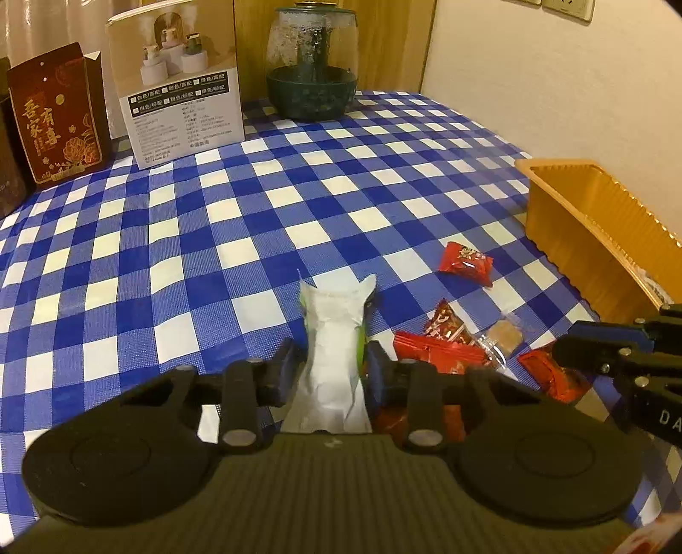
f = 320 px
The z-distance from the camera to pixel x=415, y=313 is 195 millimetres.
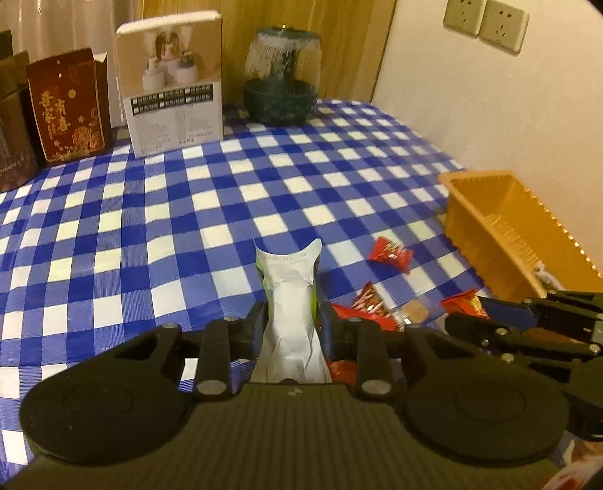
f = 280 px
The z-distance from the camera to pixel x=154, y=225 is 257 millimetres.
